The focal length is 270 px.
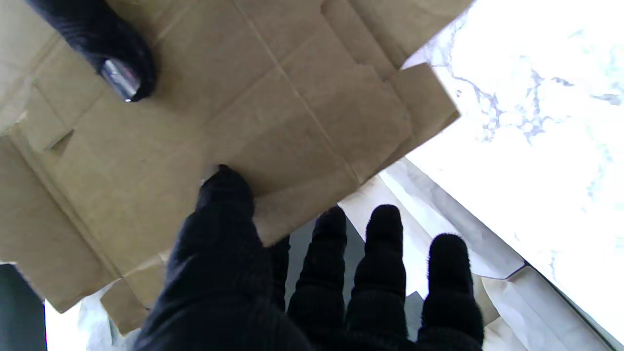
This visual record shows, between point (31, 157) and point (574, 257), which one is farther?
point (574, 257)

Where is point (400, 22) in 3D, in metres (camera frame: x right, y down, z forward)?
(0.032, -0.056, 0.090)

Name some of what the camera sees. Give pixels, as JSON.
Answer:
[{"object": "cardboard", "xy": [272, 121]}]

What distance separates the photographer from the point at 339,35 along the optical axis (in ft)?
0.30

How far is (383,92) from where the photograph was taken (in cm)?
9.4

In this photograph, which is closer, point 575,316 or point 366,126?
point 366,126

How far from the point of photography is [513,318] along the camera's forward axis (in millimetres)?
535

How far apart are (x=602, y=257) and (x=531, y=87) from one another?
0.603ft

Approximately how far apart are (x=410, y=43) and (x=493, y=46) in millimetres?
172

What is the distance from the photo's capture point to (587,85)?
0.17 meters

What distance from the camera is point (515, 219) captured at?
328mm

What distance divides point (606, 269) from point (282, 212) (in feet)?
1.10

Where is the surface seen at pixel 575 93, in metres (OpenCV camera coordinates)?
(0.183, -0.063, 0.177)

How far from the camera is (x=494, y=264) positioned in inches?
23.04

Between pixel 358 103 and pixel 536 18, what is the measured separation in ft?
0.55

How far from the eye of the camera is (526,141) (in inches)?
9.43

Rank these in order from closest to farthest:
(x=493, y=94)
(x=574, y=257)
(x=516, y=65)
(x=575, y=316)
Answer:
(x=516, y=65)
(x=493, y=94)
(x=574, y=257)
(x=575, y=316)

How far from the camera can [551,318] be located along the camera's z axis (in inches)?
20.35
